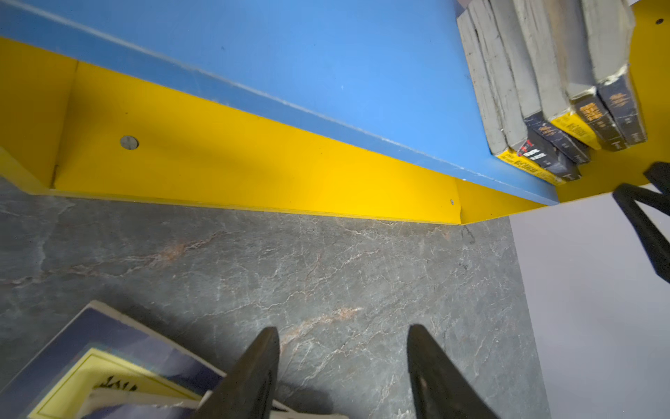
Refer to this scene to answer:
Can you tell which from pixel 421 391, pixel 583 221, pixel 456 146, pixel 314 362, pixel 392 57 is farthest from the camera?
pixel 583 221

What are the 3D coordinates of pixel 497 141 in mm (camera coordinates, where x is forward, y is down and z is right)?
(201, -52, 135)

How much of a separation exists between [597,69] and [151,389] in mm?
323

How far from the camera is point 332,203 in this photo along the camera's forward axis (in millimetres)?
257

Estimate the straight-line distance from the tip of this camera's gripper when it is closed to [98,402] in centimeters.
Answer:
11.9

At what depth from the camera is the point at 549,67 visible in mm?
175

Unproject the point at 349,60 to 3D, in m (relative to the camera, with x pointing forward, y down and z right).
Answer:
(0.117, -0.068, 0.005)

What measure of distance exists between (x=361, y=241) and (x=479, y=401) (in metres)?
0.224

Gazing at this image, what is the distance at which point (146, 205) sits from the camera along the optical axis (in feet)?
0.558

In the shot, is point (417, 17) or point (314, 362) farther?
point (314, 362)

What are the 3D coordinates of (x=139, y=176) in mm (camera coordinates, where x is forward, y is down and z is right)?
(163, -20, -138)

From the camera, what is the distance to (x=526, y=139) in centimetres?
18.6

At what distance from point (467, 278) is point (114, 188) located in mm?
465

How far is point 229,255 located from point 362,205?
0.153 metres

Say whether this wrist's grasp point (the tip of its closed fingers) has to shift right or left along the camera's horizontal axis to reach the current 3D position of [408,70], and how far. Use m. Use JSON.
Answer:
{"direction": "right", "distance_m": 0.045}

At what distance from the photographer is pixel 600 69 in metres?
0.148

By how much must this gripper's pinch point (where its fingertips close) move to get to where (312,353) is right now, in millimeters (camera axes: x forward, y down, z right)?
(122, 76, -24)

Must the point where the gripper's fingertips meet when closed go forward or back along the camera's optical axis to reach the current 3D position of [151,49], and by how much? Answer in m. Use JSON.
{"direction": "back", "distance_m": 0.030}

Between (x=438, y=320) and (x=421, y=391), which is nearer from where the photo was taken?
(x=421, y=391)

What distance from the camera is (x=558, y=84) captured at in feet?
0.563

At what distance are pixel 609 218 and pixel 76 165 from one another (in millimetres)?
780

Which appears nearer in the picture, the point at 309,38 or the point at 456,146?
the point at 309,38

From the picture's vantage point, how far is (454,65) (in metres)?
0.203

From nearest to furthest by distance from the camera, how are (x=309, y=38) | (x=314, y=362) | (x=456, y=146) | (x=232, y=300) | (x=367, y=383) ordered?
(x=309, y=38) < (x=456, y=146) < (x=232, y=300) < (x=314, y=362) < (x=367, y=383)

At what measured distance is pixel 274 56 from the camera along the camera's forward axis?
0.294ft

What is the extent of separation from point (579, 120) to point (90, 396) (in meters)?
0.355

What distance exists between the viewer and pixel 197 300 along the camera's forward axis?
17.5cm
